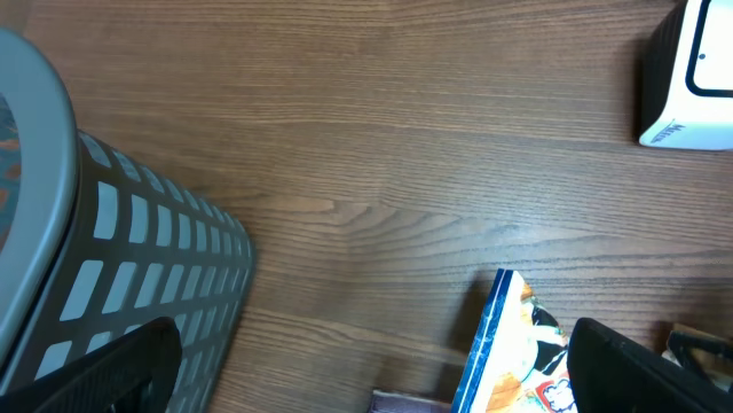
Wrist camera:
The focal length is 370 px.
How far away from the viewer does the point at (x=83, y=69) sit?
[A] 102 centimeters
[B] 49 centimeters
[B]
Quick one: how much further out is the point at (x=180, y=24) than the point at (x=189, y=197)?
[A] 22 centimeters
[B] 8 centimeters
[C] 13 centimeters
[A]
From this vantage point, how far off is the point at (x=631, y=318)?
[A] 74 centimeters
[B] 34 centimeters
[B]
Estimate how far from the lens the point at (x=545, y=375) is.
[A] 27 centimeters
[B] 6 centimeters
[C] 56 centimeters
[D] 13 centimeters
[A]
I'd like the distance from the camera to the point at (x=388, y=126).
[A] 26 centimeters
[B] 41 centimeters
[B]
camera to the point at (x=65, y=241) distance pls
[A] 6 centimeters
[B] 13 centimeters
[B]
